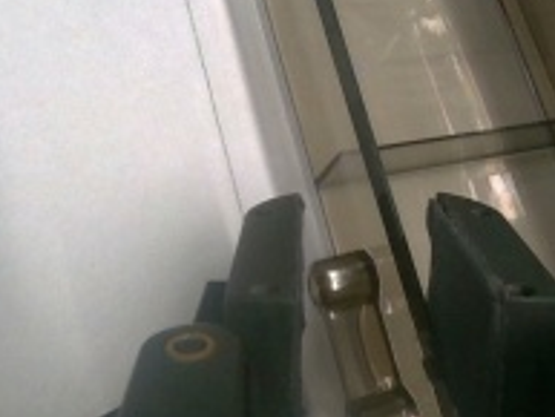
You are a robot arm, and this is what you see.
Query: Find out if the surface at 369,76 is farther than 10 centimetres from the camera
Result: yes
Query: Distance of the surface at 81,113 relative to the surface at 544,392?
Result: 9.8 centimetres
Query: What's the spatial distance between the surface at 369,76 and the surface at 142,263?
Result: 6.9 centimetres
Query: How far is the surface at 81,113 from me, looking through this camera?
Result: 12.7 centimetres
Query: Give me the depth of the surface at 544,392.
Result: 7.2 centimetres
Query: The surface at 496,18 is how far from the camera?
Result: 16.3 centimetres
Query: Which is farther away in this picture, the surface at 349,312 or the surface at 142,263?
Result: the surface at 142,263
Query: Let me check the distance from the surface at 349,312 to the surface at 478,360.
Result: 2.4 centimetres
